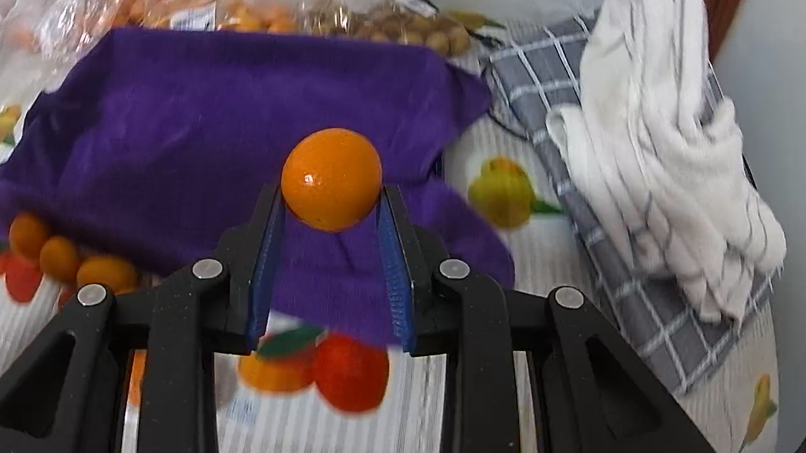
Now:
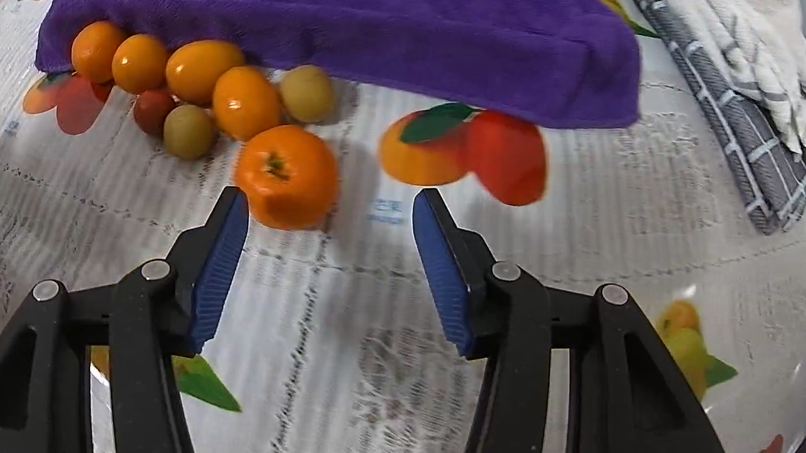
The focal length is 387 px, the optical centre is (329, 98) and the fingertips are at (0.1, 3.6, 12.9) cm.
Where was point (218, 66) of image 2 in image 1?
[116, 278]
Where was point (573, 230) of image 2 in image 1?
[403, 437]
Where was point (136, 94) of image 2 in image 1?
[61, 284]
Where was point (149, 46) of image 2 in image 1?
[66, 251]
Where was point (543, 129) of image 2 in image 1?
[387, 350]
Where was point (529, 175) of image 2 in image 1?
[368, 389]
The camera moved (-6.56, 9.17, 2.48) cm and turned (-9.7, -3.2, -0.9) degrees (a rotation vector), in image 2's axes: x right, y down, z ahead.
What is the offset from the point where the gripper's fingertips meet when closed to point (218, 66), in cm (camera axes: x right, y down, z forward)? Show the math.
Match in image 1: (116, 278)
Lens distortion: too large to triangulate
Depth ≈ 18.4 cm
Right of the camera ≈ -5.5 cm
Down from the camera ≈ -1.6 cm
Offset = (right, down, depth) - fingertips = (-5.5, -1.6, 18.4) - (0.1, 3.6, 12.9) = (-5.6, -5.2, 5.5) cm
Is that point where the fingertips would close? no
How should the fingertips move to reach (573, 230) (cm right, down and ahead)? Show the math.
Match in image 1: (403, 437)
Lens distortion: too large to triangulate
Depth ≈ 14.3 cm
Right of the camera ≈ 11.1 cm
Down from the camera ≈ 6.0 cm
Offset = (right, down, depth) - fingertips = (11.1, 6.0, 14.3) - (0.1, 3.6, 12.9) = (11.0, 2.4, 1.4) cm
Is that point where the fingertips would close? no
